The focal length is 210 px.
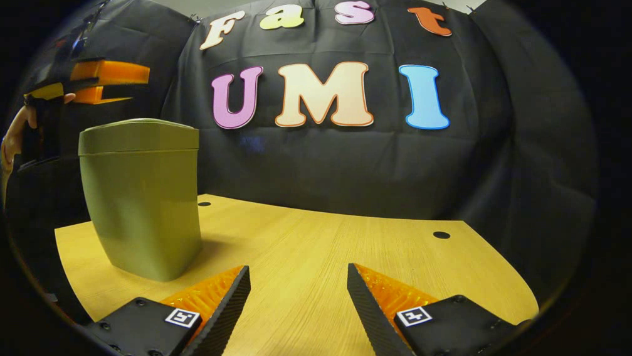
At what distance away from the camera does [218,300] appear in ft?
0.27

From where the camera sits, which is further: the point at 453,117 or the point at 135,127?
the point at 453,117

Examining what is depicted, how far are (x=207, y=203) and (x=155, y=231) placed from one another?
0.58 meters

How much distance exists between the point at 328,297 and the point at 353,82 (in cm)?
73.8

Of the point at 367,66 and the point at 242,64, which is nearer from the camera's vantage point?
the point at 367,66

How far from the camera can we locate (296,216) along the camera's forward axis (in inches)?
27.31

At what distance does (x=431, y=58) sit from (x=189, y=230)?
1012 millimetres

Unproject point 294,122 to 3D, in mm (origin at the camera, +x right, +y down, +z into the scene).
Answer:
(-79, -239, 729)

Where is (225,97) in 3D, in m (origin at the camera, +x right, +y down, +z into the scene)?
(-0.412, -0.431, 0.782)

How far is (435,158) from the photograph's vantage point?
2.043 ft

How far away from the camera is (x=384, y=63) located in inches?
23.78

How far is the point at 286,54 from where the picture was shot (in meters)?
0.68

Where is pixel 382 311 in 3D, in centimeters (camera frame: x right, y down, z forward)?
(3.9, 8.3, 8.0)

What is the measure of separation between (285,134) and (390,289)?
71.9 cm

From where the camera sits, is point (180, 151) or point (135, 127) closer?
point (135, 127)

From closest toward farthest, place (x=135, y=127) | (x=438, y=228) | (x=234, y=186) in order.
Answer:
1. (x=135, y=127)
2. (x=438, y=228)
3. (x=234, y=186)

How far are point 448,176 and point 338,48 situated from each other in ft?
2.30

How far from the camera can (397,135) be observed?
2.118ft

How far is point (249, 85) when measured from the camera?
744 millimetres

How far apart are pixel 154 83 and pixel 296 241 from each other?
105.6 cm

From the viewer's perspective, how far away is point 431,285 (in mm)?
285

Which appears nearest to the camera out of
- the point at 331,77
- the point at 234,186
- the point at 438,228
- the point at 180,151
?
the point at 180,151

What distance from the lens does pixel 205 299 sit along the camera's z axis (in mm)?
80
